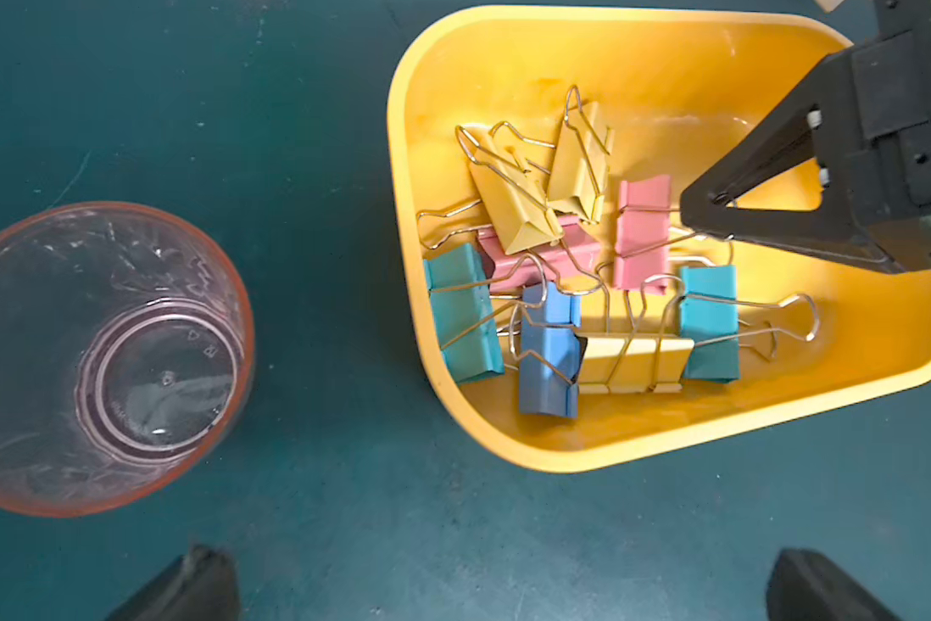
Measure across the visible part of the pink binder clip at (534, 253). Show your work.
True span ≈ 5.3 cm
Edges: (485, 262), (601, 243)
Apparent span = √((601 − 485)² + (262 − 243)²) = 118 px
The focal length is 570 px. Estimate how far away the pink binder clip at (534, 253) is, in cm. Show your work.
Depth = focal length × true span ÷ apparent span = 570 × 5.3 ÷ 118 = 25.6 cm
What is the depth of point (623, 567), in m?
0.241
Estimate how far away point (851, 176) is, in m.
0.180
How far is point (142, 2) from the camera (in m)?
0.251
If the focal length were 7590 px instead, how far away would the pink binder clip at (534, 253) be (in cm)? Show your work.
Depth = focal length × true span ÷ apparent span = 7590 × 5.3 ÷ 118 = 340.9 cm
